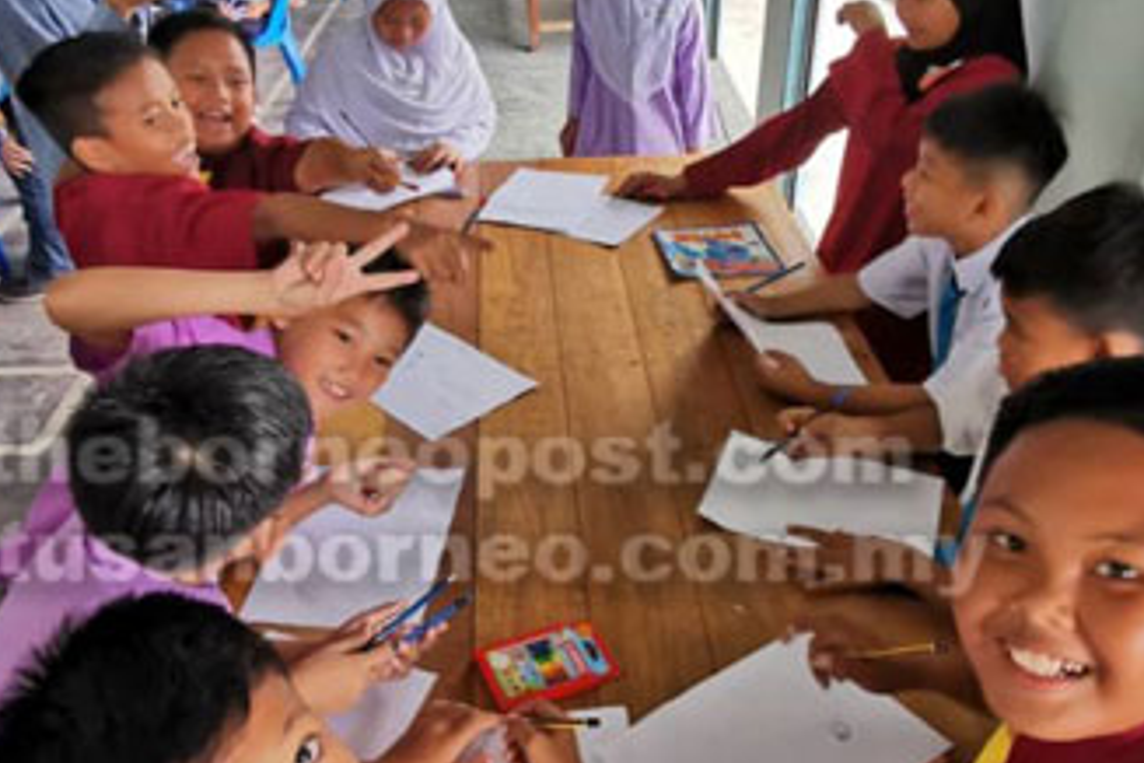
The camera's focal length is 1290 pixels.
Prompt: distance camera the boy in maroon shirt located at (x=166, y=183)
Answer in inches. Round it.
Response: Approximately 63 inches.

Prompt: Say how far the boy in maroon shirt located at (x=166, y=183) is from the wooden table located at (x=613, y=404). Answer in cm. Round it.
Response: The distance is about 64 centimetres.

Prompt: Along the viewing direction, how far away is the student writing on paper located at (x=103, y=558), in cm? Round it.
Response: Estimated at 127 centimetres.

